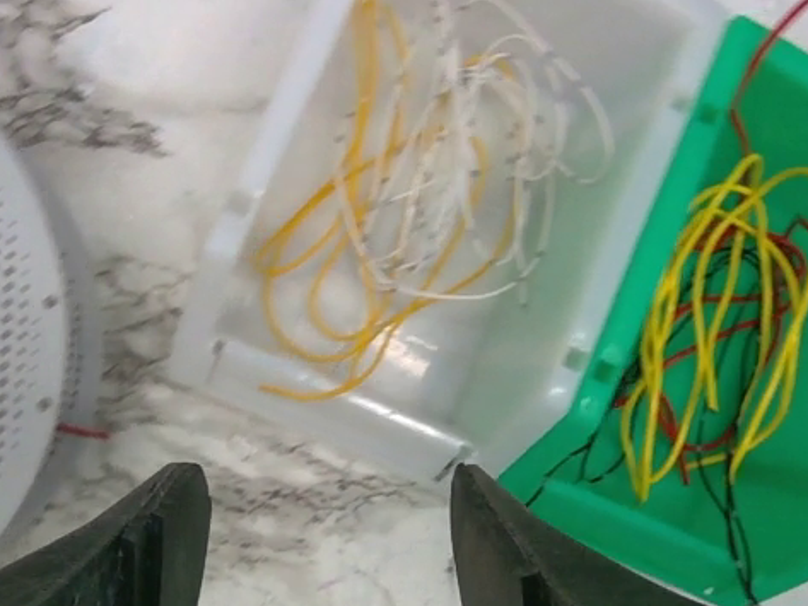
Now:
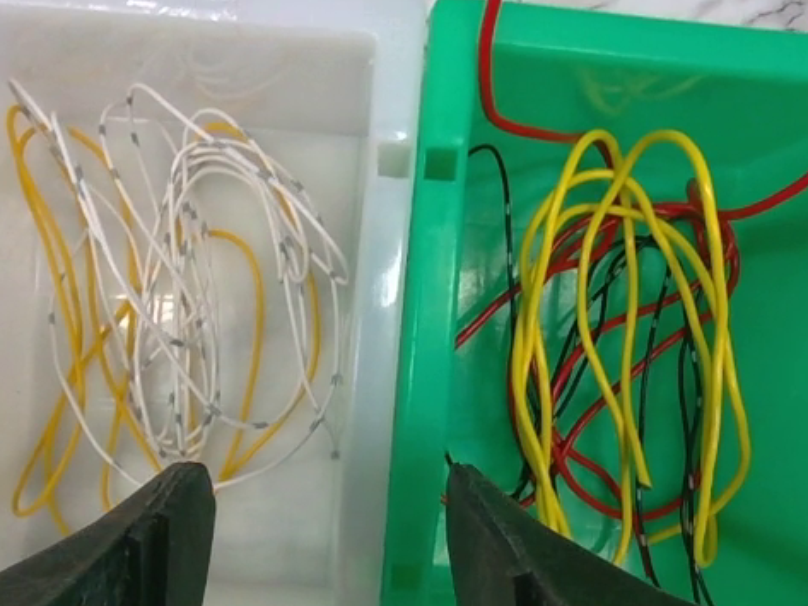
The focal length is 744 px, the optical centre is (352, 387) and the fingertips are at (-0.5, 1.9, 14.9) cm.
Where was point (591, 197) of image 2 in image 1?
[729, 206]
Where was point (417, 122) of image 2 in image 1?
[701, 86]
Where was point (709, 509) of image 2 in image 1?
[749, 444]
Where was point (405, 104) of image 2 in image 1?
[697, 72]
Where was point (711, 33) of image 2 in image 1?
out of view
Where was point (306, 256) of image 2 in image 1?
[550, 162]
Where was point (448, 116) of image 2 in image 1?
[722, 88]
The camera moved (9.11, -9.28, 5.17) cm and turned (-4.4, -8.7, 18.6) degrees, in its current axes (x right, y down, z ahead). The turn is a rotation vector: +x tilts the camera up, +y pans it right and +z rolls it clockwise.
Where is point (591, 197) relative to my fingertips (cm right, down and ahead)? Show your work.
Same point in image 1: (729, 206)
Lens distortion: small
Without the rotation = (729, 206) rotated by (4.4, 8.7, -18.6) degrees = (796, -19)
Parallax in y = -19 - 197 = -216 px
Pixels from centre = -19 - 387 = -406 px
Depth = (focal length × move down - pixels from centre × move ahead) / parallax = (744 × (-9.28) - (-406) × 5.17) / (-216) = (-6904.32 - (-2099.02)) / (-216) = -4805.3 / (-216) = 22.2 cm
Right of the camera = (x - centre x) × depth / focal length = (591 - 352) × 22.2 / 744 = 7.1 cm
Down from the camera = (y - centre y) × depth / focal length = (197 - 387) × 22.2 / 744 = -5.7 cm
From the fingertips = (right, down, depth) - fingertips = (7.1, -5.7, 22.2) - (-0.5, 1.9, 14.9) = (7.6, -7.6, 7.3) cm
Between the fingers? no
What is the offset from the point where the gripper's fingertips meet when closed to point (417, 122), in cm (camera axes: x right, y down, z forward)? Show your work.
Same point in image 1: (701, 86)
Lens distortion: small
Without the rotation = (701, 86) rotated by (4.4, 8.7, -18.6) degrees = (724, -138)
Parallax in x = 724 - 417 = 307 px
Pixels from centre = 724 - 352 = 372 px
Depth = (focal length × move right - pixels from centre × move ahead) / parallax = (744 × 9.11 - 372 × 5.17) / 307 = (6777.84 - 1923.24) / 307 = 4854.6 / 307 = 15.8 cm
Right of the camera = (x - centre x) × depth / focal length = (417 - 352) × 15.8 / 744 = 1.4 cm
Down from the camera = (y - centre y) × depth / focal length = (122 - 387) × 15.8 / 744 = -5.6 cm
From the fingertips = (right, down, depth) - fingertips = (1.4, -5.6, 15.8) - (-0.5, 1.9, 14.9) = (1.9, -7.5, 0.9) cm
Between the fingers? no
